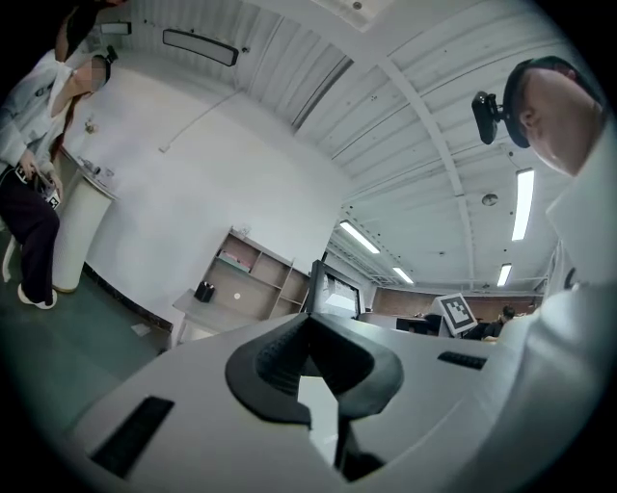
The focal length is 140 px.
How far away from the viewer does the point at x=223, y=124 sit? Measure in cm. 112.6 centimeters
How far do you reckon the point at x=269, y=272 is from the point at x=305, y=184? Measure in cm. 105.9 centimeters
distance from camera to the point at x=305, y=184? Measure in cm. 160.4 centimeters
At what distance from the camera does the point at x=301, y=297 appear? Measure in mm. 1405 millimeters
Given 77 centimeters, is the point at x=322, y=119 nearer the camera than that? No
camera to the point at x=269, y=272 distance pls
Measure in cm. 131.0 centimeters
